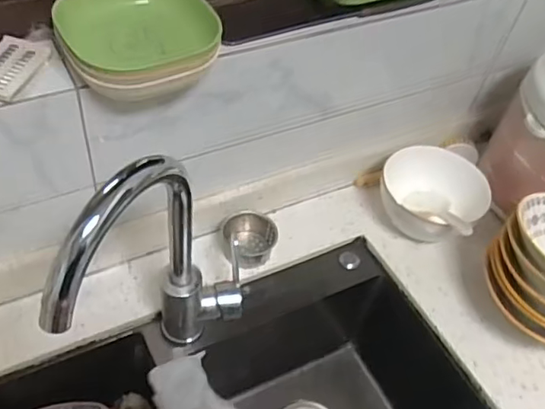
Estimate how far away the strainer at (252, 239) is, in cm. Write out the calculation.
Edges: (247, 210), (247, 269)
Physical span across the view ≈ 8.0 cm
Apparent span = 269 - 210 = 59 px
Focal length ≈ 570 px
Distance from the camera = focal length * physical span / apparent span = 570 * 8.0 / 59 = 77.3 cm
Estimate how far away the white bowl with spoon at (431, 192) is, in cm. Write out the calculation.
Edges: (380, 195), (491, 195)
Physical span across the view ≈ 15.5 cm
Apparent span = 491 - 380 = 111 px
Distance from the camera = focal length * physical span / apparent span = 570 * 15.5 / 111 = 79.6 cm
